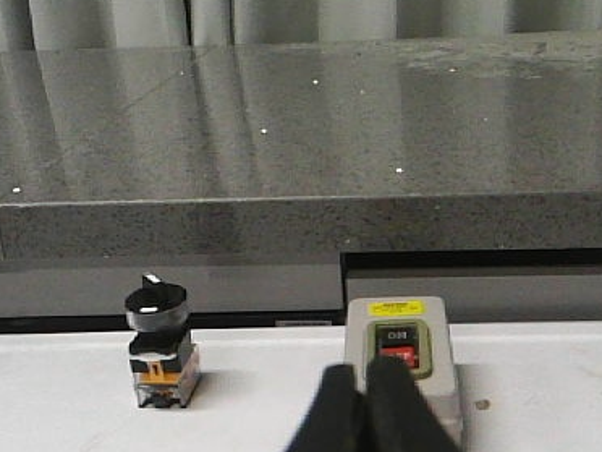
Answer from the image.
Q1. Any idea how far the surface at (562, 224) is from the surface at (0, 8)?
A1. Best guess: 89 centimeters.

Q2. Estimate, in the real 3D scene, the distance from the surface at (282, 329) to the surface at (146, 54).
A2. Looks like 61 centimeters.

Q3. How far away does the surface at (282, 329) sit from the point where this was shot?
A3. It's roughly 55 centimeters from the lens.

